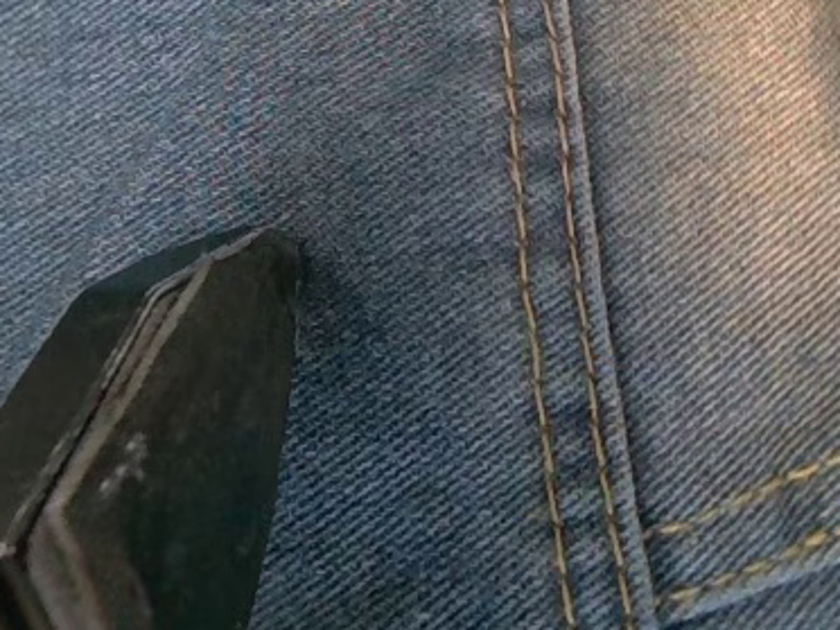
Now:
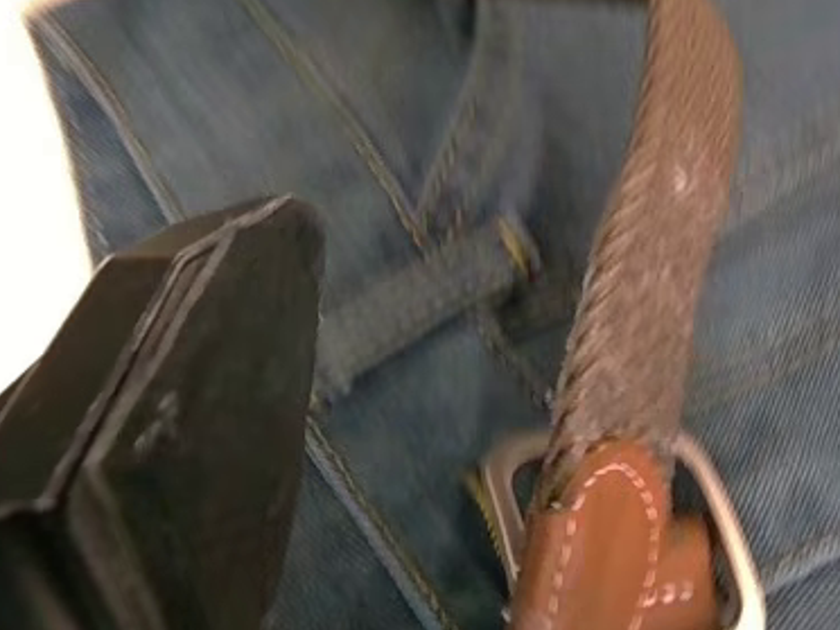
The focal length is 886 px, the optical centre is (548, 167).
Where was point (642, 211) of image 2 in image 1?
moved
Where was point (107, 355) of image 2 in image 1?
on the gripper
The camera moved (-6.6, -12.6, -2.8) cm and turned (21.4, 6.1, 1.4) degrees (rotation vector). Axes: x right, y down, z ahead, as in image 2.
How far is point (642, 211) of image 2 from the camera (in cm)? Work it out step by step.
Match in image 1: it moved, so can't triangulate
Depth by eye ≈ 9.7 cm
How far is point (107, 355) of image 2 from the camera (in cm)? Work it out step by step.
Match in image 1: it moves with the camera, so can't triangulate
Depth by eye ≈ 6.3 cm
